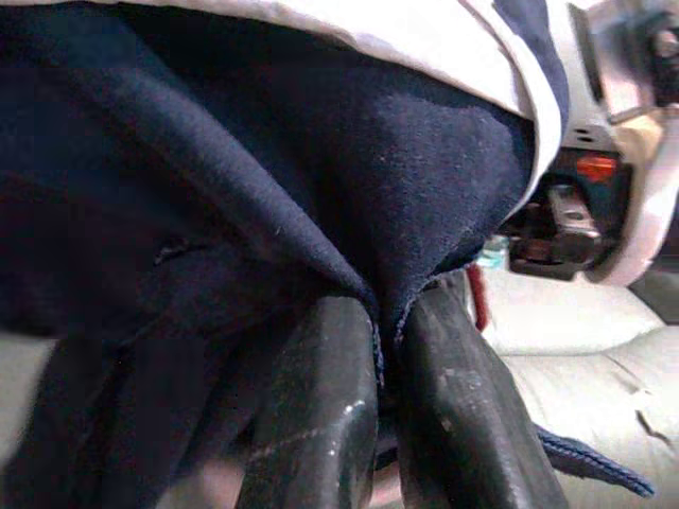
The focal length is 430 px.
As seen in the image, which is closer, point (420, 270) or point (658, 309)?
point (420, 270)

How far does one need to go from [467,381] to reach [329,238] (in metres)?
0.040

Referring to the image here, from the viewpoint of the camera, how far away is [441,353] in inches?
2.56

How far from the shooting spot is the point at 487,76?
0.086 meters

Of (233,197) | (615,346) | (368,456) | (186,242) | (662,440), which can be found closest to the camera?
(368,456)

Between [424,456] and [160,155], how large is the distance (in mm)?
73

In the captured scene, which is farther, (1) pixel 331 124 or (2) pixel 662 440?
(2) pixel 662 440

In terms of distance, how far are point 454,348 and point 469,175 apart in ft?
0.119

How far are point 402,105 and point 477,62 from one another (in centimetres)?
2.0

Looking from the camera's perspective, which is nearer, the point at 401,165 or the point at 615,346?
the point at 401,165

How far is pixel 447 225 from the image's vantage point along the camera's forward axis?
0.081m

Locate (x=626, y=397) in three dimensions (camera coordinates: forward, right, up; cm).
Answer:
(62.2, 41.3, -20.8)

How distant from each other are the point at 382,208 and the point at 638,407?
710 mm

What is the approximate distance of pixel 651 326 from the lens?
78.0cm

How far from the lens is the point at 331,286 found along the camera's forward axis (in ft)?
0.264

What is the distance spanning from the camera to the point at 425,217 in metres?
0.080

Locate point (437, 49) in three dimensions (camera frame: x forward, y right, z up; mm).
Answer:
(82, 18, 39)

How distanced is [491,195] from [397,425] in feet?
0.162

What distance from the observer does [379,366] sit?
3.03 inches

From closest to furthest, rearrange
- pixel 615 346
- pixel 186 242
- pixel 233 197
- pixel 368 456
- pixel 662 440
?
pixel 368 456, pixel 233 197, pixel 186 242, pixel 662 440, pixel 615 346

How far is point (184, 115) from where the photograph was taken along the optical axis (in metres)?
0.079

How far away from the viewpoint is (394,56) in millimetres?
79

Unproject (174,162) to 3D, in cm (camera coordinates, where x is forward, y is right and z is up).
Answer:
(8.1, -3.2, 1.7)
